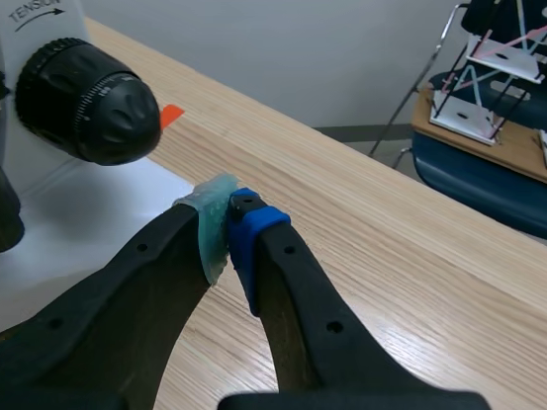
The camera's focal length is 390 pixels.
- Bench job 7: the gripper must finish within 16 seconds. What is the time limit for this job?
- 16 seconds
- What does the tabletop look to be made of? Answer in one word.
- Wood
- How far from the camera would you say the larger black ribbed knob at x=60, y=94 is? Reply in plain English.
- Relative to the camera, the larger black ribbed knob at x=60, y=94 sits at a depth of 17.0 cm.
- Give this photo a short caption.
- Gripper over a table beside a tension knob
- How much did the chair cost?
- Can't tell from the photo.
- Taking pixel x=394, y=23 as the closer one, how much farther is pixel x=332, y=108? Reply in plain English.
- How much farther pixel x=332, y=108 is than pixel x=394, y=23 from the camera: 23.6 cm.
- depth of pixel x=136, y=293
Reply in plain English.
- Measured from the camera, pixel x=136, y=293 is 7.9 cm away.
